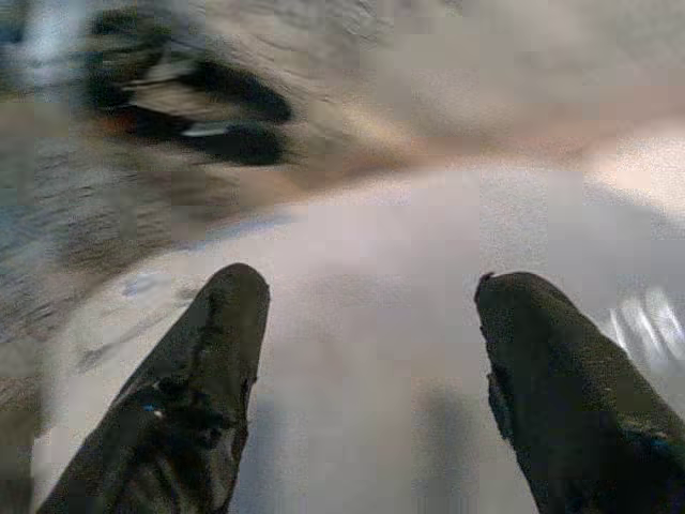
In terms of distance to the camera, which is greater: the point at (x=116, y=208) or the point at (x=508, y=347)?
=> the point at (x=116, y=208)
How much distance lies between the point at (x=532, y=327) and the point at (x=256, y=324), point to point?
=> about 0.053 m
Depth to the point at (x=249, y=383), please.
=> about 0.078 m
